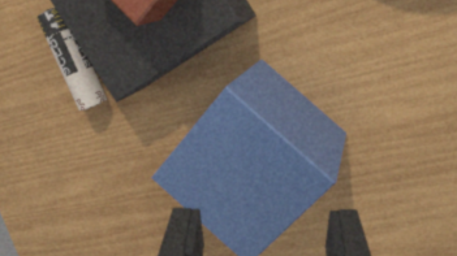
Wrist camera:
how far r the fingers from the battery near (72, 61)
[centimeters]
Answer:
roughly 13.3 cm
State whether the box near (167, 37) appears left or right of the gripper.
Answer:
left
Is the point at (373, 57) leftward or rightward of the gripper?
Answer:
right
